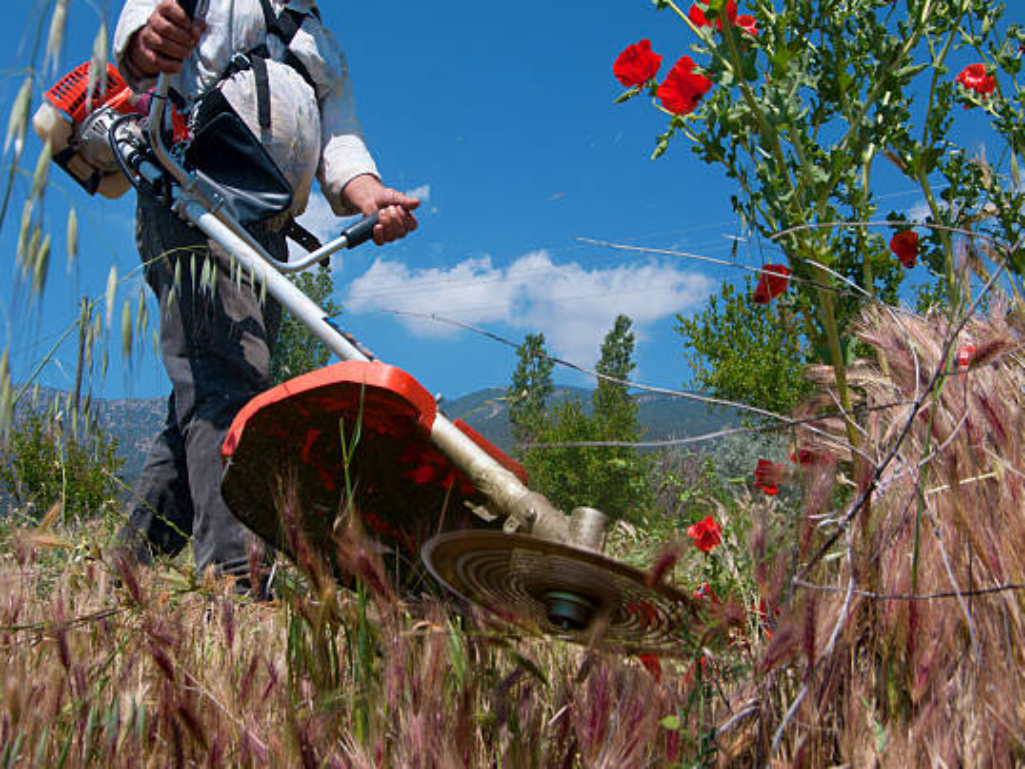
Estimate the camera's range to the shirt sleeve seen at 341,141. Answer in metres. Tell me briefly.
2.61 metres.

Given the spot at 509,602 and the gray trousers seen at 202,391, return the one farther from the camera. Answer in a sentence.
That's the gray trousers seen at 202,391.

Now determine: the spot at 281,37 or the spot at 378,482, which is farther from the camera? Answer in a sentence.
I'd go with the spot at 281,37.

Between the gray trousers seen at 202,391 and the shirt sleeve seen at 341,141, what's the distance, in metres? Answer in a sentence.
My estimate is 0.67 metres.

